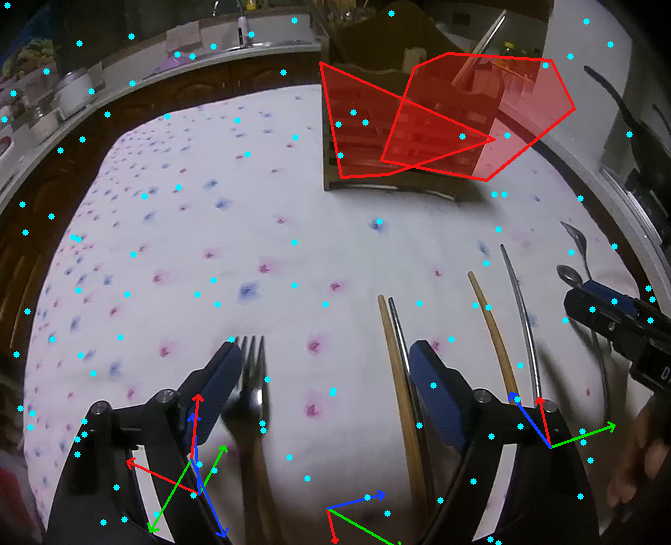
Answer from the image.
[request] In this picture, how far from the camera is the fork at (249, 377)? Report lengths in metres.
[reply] Its depth is about 0.134 meters.
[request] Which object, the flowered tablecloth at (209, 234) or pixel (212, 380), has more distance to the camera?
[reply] The farther one is the flowered tablecloth at (209, 234).
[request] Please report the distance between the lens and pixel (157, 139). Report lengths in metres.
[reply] About 0.317 meters.
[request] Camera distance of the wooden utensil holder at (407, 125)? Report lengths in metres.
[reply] The camera is 0.172 meters from the wooden utensil holder at (407, 125).
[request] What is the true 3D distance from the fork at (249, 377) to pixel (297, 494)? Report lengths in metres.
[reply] About 0.071 meters apart.
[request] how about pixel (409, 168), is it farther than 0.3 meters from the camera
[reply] no
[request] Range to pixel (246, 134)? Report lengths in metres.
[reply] Approximately 0.297 meters.
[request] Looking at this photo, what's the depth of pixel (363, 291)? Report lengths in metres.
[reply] The camera is 0.168 meters from pixel (363, 291).
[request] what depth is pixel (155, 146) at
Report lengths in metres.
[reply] Pixel (155, 146) sits about 0.303 meters away.
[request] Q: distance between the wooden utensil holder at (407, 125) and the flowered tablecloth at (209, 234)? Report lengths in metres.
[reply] Looks like 0.181 meters.
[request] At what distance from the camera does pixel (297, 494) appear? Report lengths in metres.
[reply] Somewhere near 0.097 meters.
